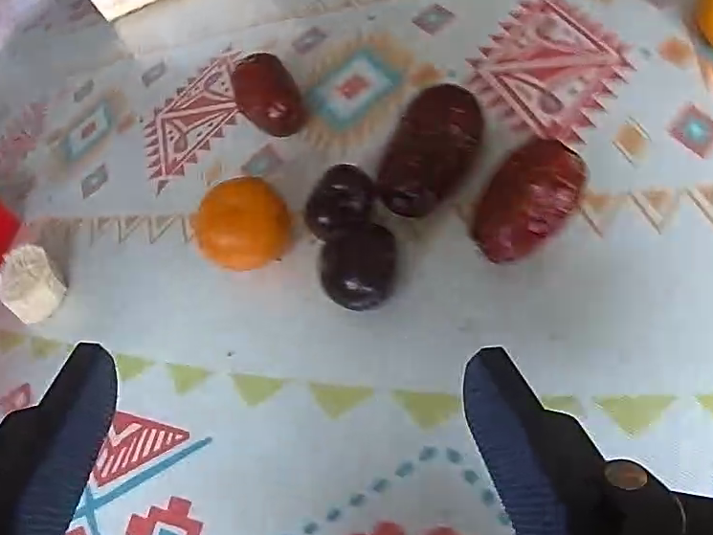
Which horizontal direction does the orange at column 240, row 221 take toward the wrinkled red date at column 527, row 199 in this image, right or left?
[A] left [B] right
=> B
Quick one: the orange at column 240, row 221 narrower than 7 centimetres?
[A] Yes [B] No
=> A
